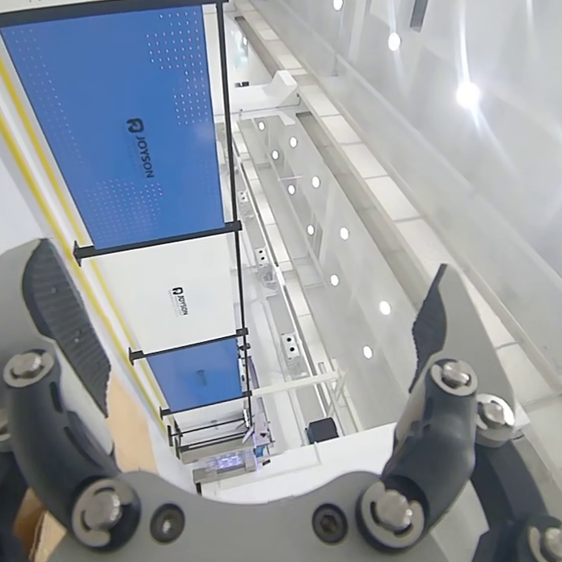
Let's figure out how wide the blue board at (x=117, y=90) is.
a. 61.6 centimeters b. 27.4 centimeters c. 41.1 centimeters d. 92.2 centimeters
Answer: d.
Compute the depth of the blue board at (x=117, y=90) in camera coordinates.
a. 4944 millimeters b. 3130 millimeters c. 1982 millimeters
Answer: c.
